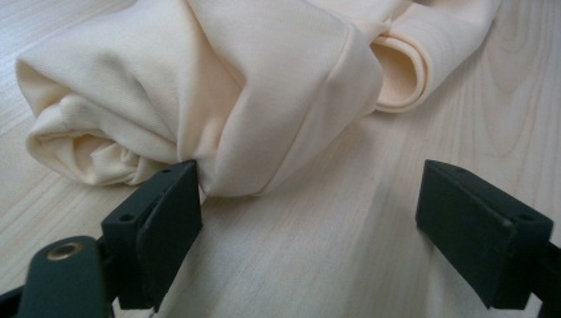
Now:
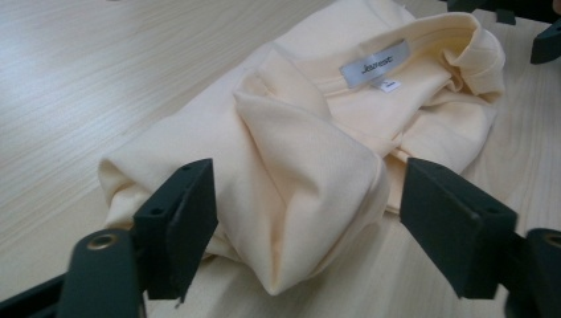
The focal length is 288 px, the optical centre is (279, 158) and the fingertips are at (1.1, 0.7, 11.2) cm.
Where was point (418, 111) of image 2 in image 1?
[410, 1]
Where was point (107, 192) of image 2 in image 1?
[34, 107]
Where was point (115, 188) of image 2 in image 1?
[44, 102]
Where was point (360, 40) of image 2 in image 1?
out of view
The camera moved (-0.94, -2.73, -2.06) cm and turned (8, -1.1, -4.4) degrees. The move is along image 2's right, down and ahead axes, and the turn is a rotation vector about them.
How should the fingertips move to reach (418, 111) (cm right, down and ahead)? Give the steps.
Same point in image 1: (410, 1)
Lens distortion: small
Without the rotation = (410, 1) rotated by (-8, 1.1, 4.4) degrees = (418, 58)
Shift in y = 58 - 111 = -53 px
Pixels from centre = 58 - 158 = -100 px
Depth = (focal length * move down - pixels from centre * move ahead) / shift = (288 * (-2.73) - (-100) * (-2.06)) / (-53) = (-786.24 - 206) / (-53) = -992.24 / (-53) = 18.7 cm
Right of the camera = (x - centre x) * depth / focal length = (418 - 279) * 18.7 / 288 = 9.0 cm
Down from the camera = (y - centre y) * depth / focal length = (111 - 158) * 18.7 / 288 = -3.1 cm
From the fingertips = (right, down, depth) - fingertips = (9.0, -3.1, 18.7) - (1.1, 0.7, 11.2) = (7.9, -3.8, 7.5) cm
Would the fingertips close on that exact spot? no
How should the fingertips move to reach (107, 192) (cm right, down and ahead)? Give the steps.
Same point in image 1: (34, 107)
Lens distortion: small
Without the rotation = (34, 107) rotated by (-8, 1.1, 4.4) degrees = (51, 130)
Shift in y = 130 - 192 = -62 px
Pixels from centre = 130 - 158 = -28 px
Depth = (focal length * move down - pixels from centre * move ahead) / shift = (288 * (-2.73) - (-28) * (-2.06)) / (-62) = (-786.24 - 57.68) / (-62) = -843.92 / (-62) = 13.6 cm
Right of the camera = (x - centre x) * depth / focal length = (107 - 279) * 13.6 / 288 = -8.1 cm
Down from the camera = (y - centre y) * depth / focal length = (192 - 158) * 13.6 / 288 = 1.6 cm
From the fingertips = (right, down, depth) - fingertips = (-8.1, 1.6, 13.6) - (1.1, 0.7, 11.2) = (-9.2, 0.9, 2.4) cm
Would the fingertips close on that exact spot? no
